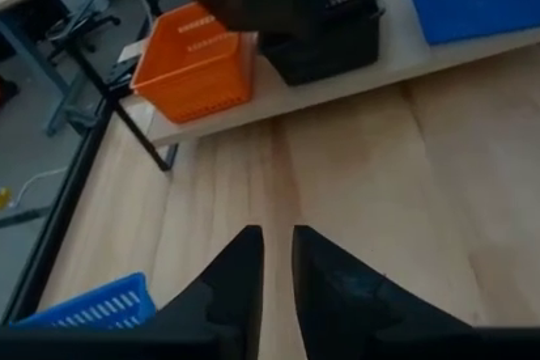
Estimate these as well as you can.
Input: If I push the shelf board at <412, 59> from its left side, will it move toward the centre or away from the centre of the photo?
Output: away from the centre
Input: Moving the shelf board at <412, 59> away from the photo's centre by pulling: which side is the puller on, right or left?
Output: right
